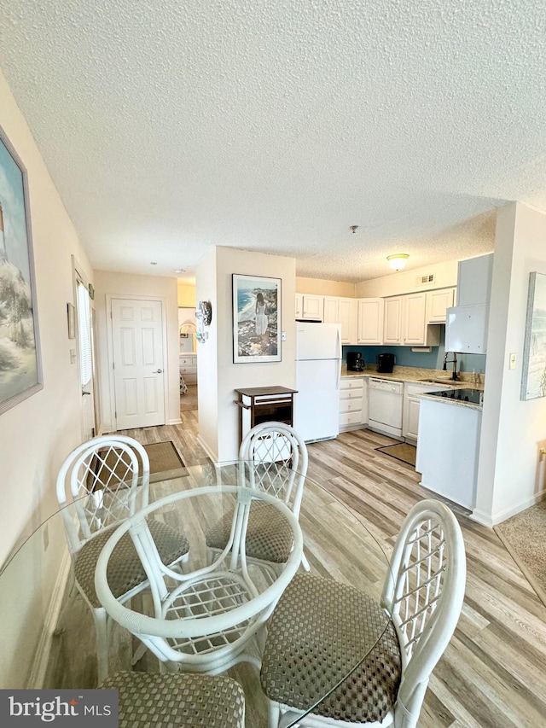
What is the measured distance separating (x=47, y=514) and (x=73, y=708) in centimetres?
112

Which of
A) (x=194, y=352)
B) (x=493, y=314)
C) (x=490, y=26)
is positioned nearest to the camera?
(x=490, y=26)

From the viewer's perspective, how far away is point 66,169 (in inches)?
68.1

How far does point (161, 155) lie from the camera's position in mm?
1593

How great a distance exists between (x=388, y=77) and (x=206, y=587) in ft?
7.50

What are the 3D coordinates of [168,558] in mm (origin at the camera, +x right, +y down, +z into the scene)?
(-503, 937, 1440)

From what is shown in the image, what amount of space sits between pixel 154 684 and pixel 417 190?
8.67ft

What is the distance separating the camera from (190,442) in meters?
4.17

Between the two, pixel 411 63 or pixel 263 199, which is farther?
pixel 263 199

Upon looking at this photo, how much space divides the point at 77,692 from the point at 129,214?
2.66 meters

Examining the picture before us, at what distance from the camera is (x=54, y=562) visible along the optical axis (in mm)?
1574

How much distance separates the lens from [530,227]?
7.26 ft

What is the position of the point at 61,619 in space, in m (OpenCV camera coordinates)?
(-1.03, 1.25, 1.46)

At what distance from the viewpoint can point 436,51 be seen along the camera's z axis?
3.27 feet

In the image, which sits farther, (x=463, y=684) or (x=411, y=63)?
(x=463, y=684)

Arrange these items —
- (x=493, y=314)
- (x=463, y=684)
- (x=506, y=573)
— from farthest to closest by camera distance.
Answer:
(x=493, y=314) > (x=506, y=573) > (x=463, y=684)

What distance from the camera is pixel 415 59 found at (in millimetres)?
1024

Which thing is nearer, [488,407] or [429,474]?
[488,407]

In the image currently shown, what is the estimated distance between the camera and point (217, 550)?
155cm

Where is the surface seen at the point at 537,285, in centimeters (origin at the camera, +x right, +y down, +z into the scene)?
(200, -59, 226)

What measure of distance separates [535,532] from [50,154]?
3993mm

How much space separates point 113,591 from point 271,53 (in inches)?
81.8

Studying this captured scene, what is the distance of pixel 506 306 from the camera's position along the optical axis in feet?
7.20
